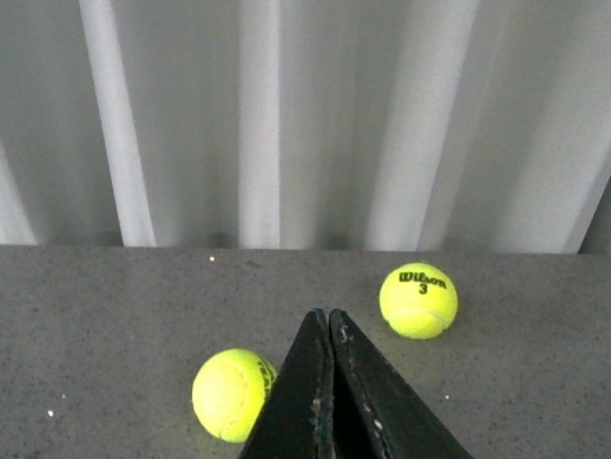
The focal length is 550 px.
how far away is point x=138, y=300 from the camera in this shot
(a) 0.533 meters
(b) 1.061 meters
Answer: a
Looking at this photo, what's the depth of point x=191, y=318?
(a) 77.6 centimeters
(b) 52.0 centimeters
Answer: b
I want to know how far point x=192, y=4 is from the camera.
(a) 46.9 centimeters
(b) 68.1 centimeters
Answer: a
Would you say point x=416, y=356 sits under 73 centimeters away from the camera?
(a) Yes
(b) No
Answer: a
